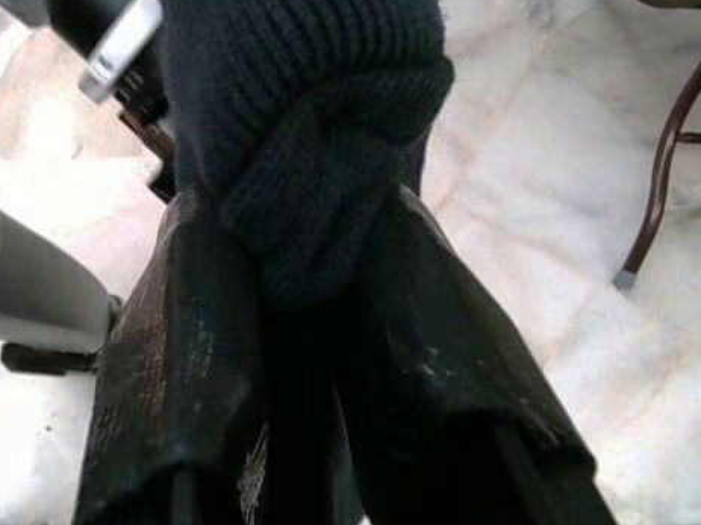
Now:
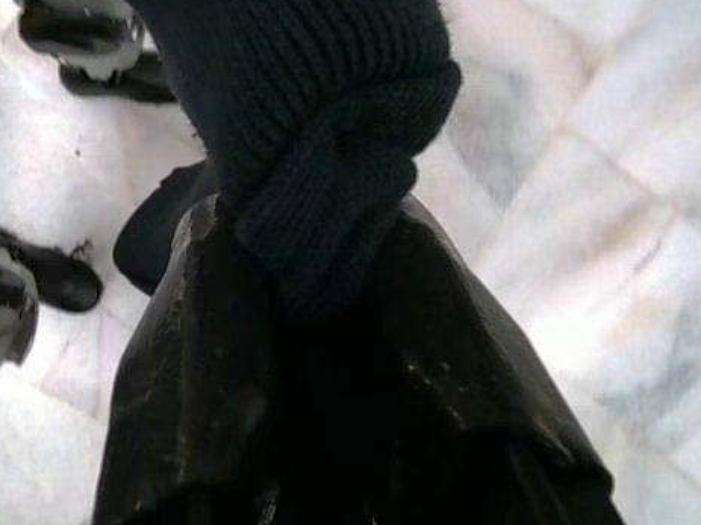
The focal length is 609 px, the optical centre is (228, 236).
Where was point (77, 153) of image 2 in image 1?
[48, 429]
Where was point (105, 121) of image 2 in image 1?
[79, 399]
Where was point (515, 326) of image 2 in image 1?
on the gripper
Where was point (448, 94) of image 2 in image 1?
on the gripper
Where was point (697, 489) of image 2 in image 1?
out of view
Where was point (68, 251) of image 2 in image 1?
out of view
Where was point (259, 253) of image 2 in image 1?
on the gripper
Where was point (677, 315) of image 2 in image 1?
out of view
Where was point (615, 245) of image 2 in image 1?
out of view
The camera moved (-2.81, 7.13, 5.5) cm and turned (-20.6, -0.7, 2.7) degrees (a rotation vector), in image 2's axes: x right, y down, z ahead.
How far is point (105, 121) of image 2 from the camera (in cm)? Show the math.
Same point in image 1: (79, 399)
Lens distortion: small
With the camera's turn undone = (79, 399) rotated by (20.6, 0.7, -2.7) degrees = (94, 182)
Parallax in y = 182 - 121 = 61 px
Pixels from centre = 182 - 236 = -54 px
Depth = (focal length * move down - pixels from centre * move ahead) / parallax = (609 * 7.13 - (-54) * 5.5) / 61 = (4342.17 - (-297)) / 61 = 4639.17 / 61 = 76.1 cm
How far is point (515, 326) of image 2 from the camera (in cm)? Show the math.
Same point in image 1: it moves with the camera, so can't triangulate
Estimated depth: about 6.0 cm
